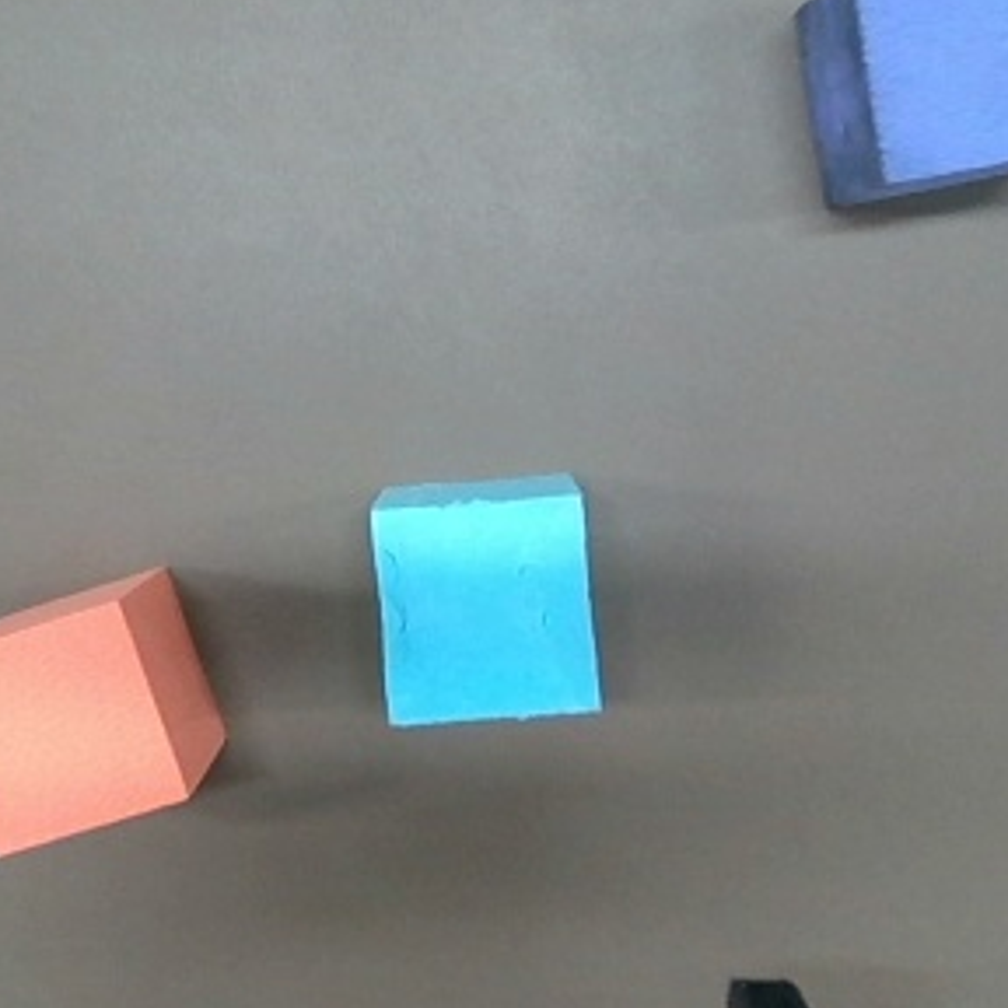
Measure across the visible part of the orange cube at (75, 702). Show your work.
Real size ≈ 6.3 cm
Edge pixels: (42, 607), (117, 822)
Size in pixels = sqrt((117 - 42)^2 + (822 - 607)^2) = 228 px
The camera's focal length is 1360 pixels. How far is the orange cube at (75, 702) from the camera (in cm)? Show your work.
Distance from the camera = focal length * real size / size in pixels = 1360 * 6.3 / 228 = 37.6 cm
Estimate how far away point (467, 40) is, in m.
0.409
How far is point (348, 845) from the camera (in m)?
0.440
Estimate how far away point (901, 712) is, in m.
0.429
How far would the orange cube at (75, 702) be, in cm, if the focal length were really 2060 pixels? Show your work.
Distance from the camera = focal length * real size / size in pixels = 2060 * 6.3 / 228 = 56.9 cm
